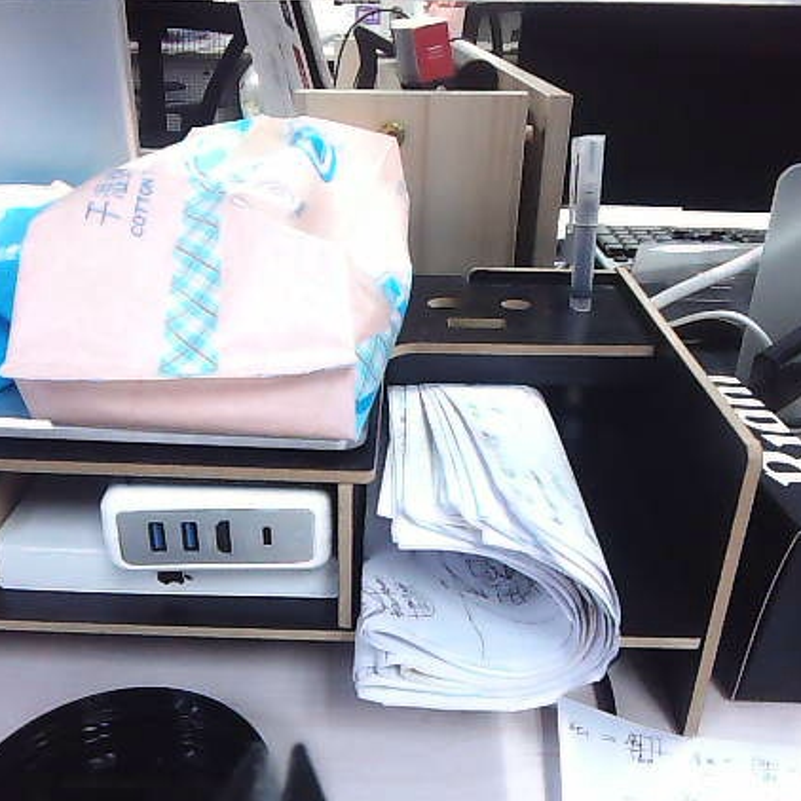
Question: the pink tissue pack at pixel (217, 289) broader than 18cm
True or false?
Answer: False.

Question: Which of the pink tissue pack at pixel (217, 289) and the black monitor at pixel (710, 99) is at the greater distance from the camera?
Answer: The black monitor.

